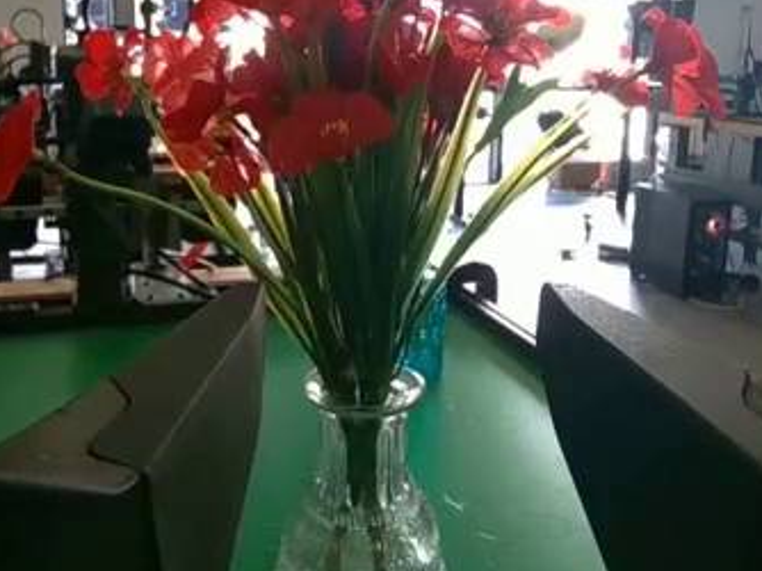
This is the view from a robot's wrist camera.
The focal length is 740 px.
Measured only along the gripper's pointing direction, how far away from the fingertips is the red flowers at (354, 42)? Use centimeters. 14.0 centimeters.
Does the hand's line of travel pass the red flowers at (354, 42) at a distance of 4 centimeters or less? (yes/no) Yes.
